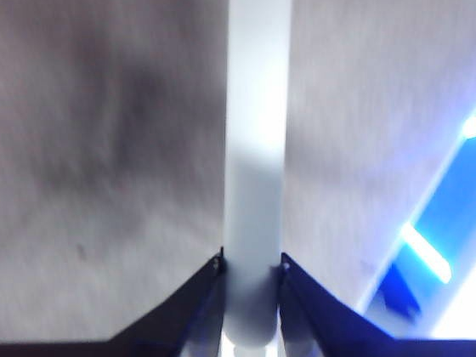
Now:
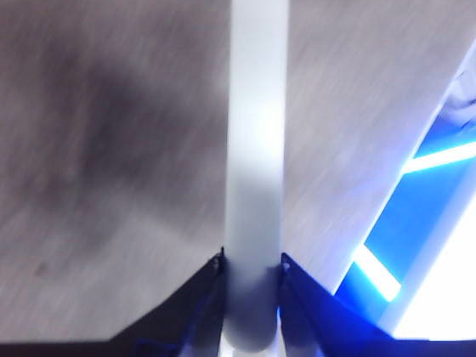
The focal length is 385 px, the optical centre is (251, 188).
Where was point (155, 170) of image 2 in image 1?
[189, 146]
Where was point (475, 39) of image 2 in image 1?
out of view
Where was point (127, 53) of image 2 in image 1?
[154, 23]
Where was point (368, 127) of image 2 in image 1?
[421, 89]
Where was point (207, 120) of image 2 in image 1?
hidden
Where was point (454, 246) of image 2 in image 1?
out of view
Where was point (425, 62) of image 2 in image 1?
out of view
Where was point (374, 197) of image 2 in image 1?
[428, 167]
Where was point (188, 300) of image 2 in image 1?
on the gripper
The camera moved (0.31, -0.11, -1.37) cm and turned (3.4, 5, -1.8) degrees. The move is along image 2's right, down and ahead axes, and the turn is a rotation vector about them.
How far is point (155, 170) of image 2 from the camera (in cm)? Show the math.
Same point in image 1: (189, 146)
Lens distortion: small
Without the rotation = (189, 146) rotated by (-3.4, -5, 1.8) degrees = (155, 166)
Disparity in y = 166 - 170 = -4 px, too small to triangulate
Depth by eye ~ 21.6 cm
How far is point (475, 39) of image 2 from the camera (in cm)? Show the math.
Same point in image 1: out of view, so can't triangulate
Depth by eye ~ 21.7 cm
